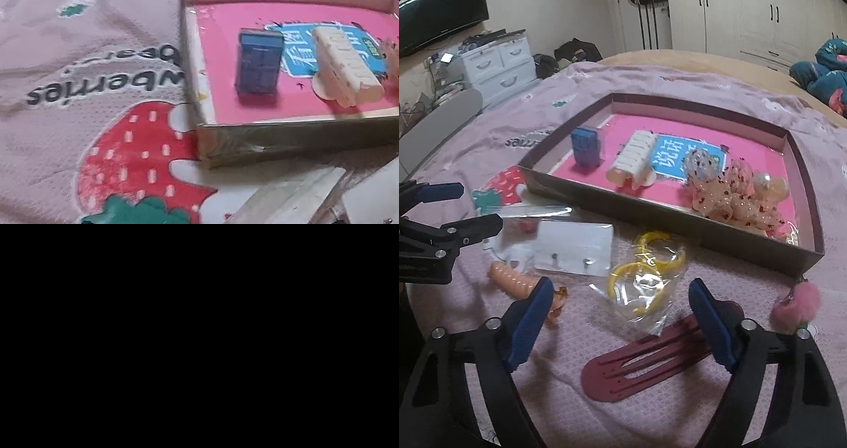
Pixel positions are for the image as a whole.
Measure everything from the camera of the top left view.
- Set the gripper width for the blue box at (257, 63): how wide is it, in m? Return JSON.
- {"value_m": 0.030}
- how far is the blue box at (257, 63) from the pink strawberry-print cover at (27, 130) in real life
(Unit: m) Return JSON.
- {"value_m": 0.182}
